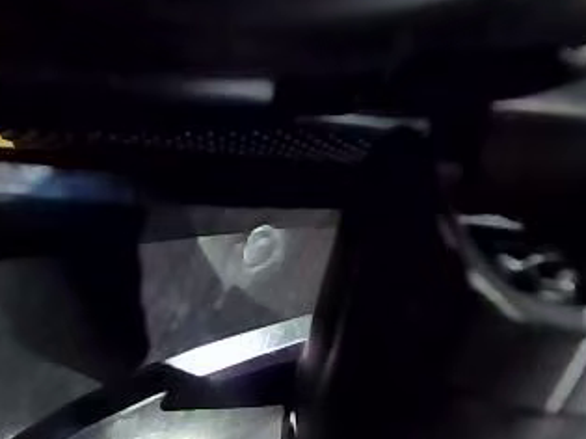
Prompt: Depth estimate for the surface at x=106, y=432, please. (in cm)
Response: 10.3cm.

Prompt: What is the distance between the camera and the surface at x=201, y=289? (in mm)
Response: 105mm.

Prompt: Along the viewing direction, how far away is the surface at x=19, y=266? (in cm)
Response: 8.1cm.

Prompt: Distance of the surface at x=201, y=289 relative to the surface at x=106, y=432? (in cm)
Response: 3.5cm.

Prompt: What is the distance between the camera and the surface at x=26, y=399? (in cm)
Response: 8.9cm.

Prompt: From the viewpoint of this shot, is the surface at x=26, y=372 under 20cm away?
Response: Yes.

